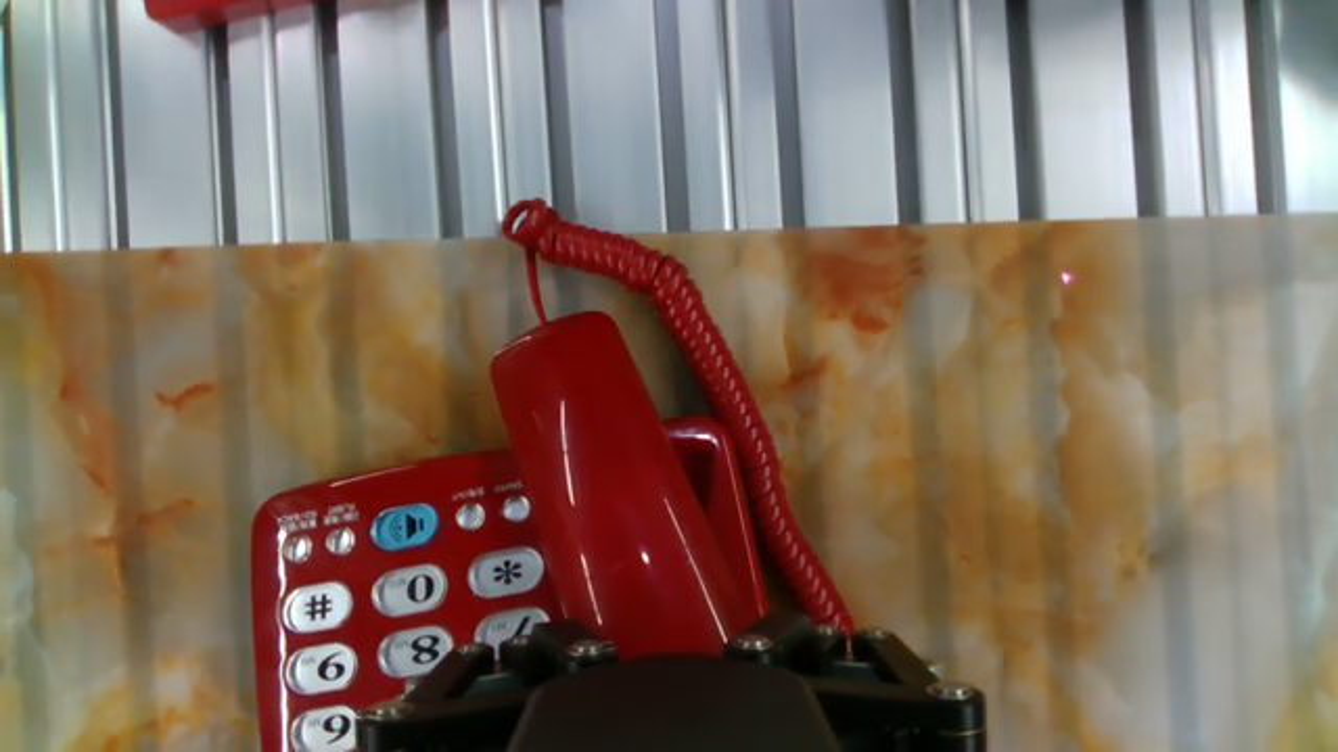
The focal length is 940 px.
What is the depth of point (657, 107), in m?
0.33
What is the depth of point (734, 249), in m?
0.33
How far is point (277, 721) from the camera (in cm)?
29.6
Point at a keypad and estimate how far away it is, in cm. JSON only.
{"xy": [400, 606], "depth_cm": 29.7}
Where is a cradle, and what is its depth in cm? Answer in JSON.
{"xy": [705, 464], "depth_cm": 30.4}
